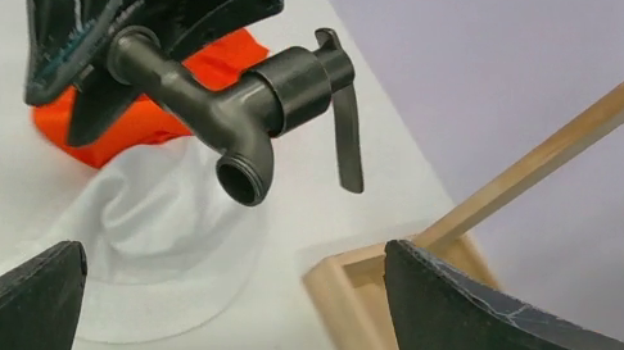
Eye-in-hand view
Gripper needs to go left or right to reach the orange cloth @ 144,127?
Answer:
left
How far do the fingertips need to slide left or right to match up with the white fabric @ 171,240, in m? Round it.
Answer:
left by 0.06 meters
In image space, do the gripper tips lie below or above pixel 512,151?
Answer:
below
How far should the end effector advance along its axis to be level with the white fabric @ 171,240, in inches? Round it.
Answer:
7 inches
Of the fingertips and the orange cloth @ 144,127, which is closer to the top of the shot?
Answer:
the orange cloth @ 144,127
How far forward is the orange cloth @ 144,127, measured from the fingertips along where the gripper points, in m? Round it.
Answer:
0.31 meters
